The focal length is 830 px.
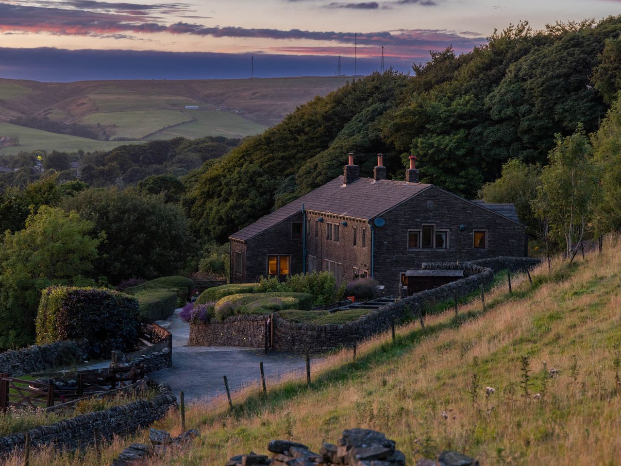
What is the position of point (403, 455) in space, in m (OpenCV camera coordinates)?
(1.11, 2.66, 10.10)

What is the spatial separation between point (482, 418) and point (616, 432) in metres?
3.44

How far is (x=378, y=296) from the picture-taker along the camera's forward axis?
145 feet

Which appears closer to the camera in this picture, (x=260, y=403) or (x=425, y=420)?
(x=425, y=420)

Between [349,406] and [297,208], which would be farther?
[297,208]

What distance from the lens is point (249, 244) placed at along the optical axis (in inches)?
2145

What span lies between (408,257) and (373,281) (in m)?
3.81

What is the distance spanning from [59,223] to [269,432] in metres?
34.9

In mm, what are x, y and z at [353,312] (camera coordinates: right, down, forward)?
(1711, 3180, 33379)

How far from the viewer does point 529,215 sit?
56.3 m

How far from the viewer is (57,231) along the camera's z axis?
47.5 metres

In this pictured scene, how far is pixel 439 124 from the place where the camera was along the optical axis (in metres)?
77.8

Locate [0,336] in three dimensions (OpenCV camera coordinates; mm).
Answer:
(-16989, 5715, 44551)

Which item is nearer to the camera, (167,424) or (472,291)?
(167,424)

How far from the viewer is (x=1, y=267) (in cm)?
4742

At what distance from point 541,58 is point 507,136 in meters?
9.66

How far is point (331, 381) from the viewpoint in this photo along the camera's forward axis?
23.4 meters

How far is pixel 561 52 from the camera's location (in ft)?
253

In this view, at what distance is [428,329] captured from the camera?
28.0m

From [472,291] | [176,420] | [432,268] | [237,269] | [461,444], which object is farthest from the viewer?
[237,269]

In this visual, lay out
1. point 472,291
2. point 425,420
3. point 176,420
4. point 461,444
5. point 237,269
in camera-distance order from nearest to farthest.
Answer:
point 461,444 < point 425,420 < point 176,420 < point 472,291 < point 237,269

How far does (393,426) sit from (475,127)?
66.0 meters

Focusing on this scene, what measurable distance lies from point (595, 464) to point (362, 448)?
2544 millimetres
